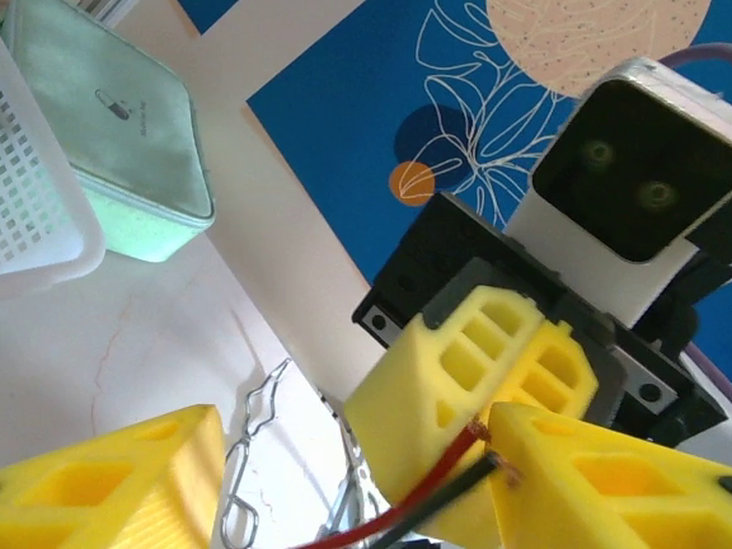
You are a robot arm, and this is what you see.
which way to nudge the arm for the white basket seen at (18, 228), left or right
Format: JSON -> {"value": "left"}
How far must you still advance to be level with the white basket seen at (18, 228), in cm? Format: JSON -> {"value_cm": 28.6}
